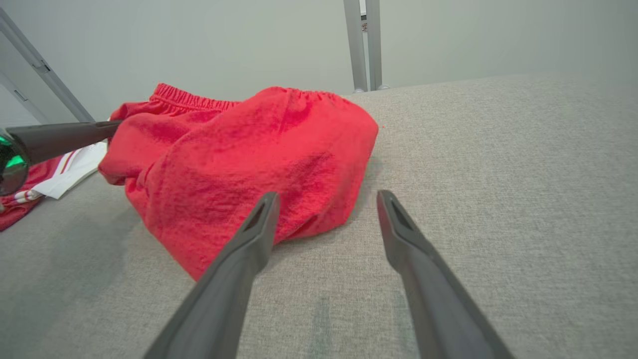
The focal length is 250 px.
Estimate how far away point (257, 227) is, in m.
0.087
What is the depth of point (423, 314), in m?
0.063
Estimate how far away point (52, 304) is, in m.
0.200
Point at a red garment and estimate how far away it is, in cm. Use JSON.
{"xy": [205, 152], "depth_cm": 16.5}
